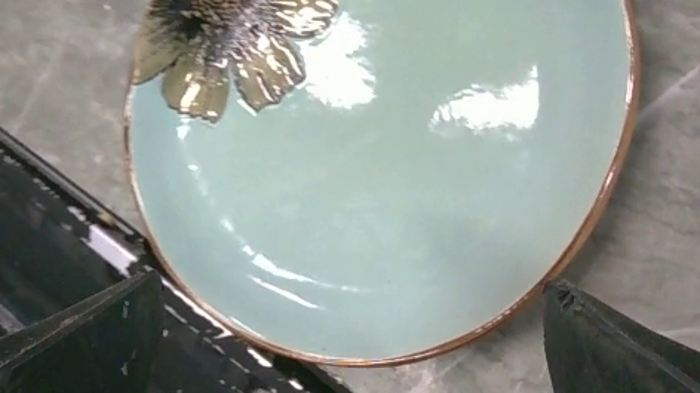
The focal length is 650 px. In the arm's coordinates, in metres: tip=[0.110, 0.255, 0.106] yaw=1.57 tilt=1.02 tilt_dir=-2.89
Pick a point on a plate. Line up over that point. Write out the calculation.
Plate: at (381, 106)
Spot straight below the gripper: (459, 284)
Error right in the image ≈ -0.030 m
Error up in the image ≈ 0.070 m
Image right, in the arm's axes = (cos(yaw), sin(yaw)) = (cos(1.57), sin(1.57)) = (0.001, 1.000)
Image up, in the arm's axes = (-sin(yaw), cos(yaw)) = (-1.000, 0.001)
Move = error right * image right + error up * image up = -0.030 * (0.001, 1.000) + 0.070 * (-1.000, 0.001) = (-0.070, -0.030) m
Target = tip + move = (0.110, 0.255) + (-0.070, -0.030) = (0.040, 0.225) m
Length of the move = sqrt((-0.070)^2 + (-0.030)^2) = 0.076 m
Lined up already (within 0.02 m)? 0.076 >= 0.02, so no
